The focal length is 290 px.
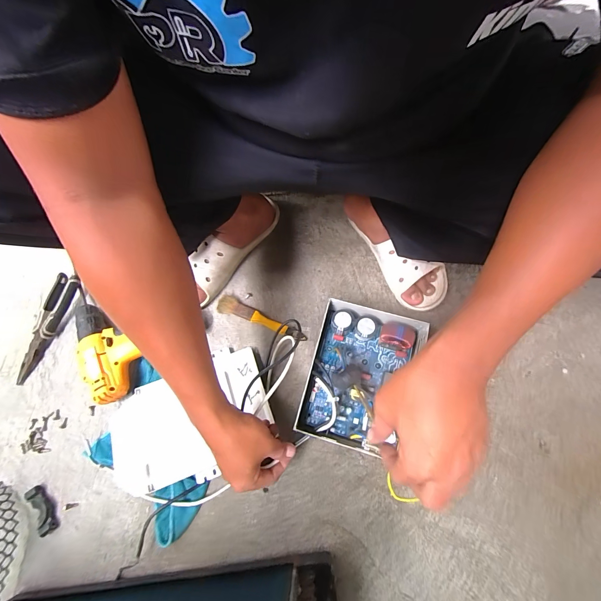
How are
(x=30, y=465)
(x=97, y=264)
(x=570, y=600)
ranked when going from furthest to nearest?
(x=30, y=465), (x=570, y=600), (x=97, y=264)

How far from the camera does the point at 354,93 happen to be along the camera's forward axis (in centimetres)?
21.4

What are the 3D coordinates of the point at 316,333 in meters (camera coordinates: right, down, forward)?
(0.030, 0.061, 0.537)

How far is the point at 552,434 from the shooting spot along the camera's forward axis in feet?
1.529

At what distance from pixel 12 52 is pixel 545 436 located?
0.717 metres

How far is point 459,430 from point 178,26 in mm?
352

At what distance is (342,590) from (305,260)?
1.698ft

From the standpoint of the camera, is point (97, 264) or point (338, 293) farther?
point (338, 293)

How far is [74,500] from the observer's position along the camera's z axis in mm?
454

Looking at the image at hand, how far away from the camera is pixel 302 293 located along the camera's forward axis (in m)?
0.562

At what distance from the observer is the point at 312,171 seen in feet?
0.969

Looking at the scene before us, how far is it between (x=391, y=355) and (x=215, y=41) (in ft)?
1.412

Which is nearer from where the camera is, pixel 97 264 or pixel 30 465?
pixel 97 264

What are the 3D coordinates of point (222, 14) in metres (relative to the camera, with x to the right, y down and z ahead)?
(-0.046, -0.169, 0.173)

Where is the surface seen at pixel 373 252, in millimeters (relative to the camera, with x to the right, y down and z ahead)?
(138, -91, 553)

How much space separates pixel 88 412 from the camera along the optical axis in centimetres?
49.6

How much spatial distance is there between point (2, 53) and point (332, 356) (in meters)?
0.442

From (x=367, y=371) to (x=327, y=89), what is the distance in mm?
377

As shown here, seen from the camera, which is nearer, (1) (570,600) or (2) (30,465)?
(1) (570,600)

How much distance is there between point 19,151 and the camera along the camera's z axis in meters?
0.207

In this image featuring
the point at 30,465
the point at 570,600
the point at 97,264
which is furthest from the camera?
the point at 30,465

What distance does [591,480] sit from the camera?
1.461ft

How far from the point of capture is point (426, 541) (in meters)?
0.428
